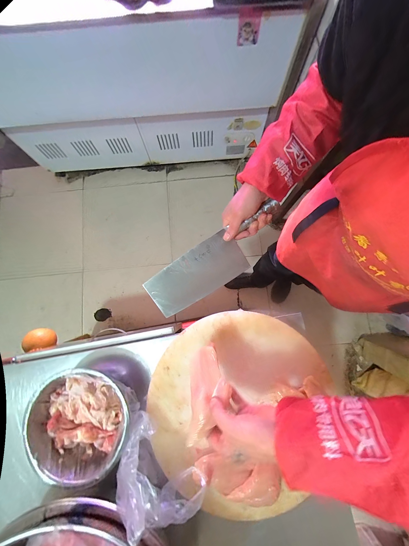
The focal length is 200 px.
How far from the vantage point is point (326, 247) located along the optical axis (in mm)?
528

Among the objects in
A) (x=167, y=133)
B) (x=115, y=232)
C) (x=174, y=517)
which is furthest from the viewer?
(x=115, y=232)

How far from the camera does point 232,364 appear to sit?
0.460 meters

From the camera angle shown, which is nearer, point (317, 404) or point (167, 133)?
point (317, 404)

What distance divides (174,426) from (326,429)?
33.0 cm

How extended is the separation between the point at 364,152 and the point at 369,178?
2.8 cm

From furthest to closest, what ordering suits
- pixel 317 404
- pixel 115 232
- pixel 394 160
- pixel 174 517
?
pixel 115 232
pixel 174 517
pixel 317 404
pixel 394 160

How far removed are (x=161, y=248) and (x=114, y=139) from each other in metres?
0.680

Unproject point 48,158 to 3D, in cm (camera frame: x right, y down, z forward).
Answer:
(-95.5, -69.7, 124.9)

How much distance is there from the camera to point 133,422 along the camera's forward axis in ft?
1.372

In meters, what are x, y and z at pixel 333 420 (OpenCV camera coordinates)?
(0.159, 0.182, 0.253)

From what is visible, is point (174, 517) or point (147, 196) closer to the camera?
point (174, 517)

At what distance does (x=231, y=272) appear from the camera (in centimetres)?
44.8

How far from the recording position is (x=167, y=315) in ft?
1.463

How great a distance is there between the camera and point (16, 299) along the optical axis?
4.574 feet

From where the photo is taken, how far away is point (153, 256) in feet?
4.539

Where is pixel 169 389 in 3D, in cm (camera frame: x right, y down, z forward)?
(-7.8, 25.9, 45.5)

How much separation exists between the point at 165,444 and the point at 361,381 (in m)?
1.223

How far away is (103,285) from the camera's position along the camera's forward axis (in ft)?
4.376

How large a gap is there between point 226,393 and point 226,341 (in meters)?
0.140

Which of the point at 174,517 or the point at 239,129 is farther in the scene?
the point at 239,129

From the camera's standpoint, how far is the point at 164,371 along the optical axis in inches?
17.99

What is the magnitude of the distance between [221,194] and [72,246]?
43.89 inches
